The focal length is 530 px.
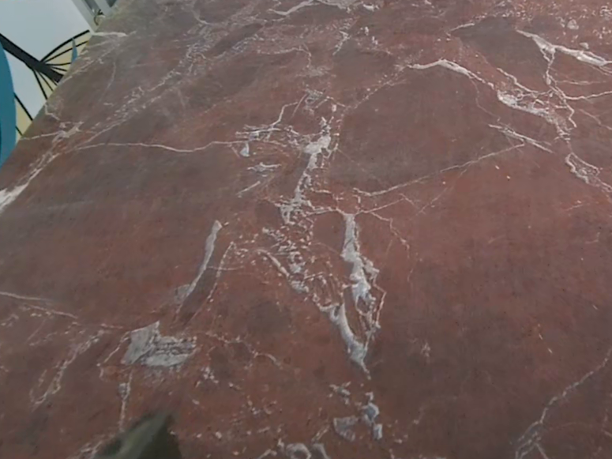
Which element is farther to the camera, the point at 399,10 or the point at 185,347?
the point at 399,10

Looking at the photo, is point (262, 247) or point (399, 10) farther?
point (399, 10)

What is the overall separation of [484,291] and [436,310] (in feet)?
0.065

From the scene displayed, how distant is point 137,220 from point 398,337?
0.149 metres

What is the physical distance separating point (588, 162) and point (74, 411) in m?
0.227

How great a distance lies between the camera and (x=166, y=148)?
0.315 m

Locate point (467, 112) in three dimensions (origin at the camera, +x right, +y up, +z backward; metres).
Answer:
(0.081, 0.055, -0.254)

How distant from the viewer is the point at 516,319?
0.628 feet

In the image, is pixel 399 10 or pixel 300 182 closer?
pixel 300 182

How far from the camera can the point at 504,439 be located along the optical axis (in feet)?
0.570

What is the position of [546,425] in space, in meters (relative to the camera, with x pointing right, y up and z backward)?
(0.078, -0.059, -0.170)

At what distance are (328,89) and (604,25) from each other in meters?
0.159

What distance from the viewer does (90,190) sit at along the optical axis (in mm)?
314

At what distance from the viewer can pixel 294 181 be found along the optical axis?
0.879 ft

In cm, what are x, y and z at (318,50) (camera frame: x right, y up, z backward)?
(0.8, 10.3, -32.2)

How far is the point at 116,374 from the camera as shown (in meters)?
0.243

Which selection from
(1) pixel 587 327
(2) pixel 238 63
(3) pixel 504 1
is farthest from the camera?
(2) pixel 238 63

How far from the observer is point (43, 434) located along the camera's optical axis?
0.240m

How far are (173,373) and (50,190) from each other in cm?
14.3

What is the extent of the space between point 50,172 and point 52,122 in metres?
0.046

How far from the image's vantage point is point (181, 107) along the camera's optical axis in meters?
0.332

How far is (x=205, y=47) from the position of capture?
36.2 cm

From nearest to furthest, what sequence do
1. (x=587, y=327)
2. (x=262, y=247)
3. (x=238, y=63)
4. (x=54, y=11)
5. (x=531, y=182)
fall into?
(x=587, y=327), (x=531, y=182), (x=262, y=247), (x=238, y=63), (x=54, y=11)
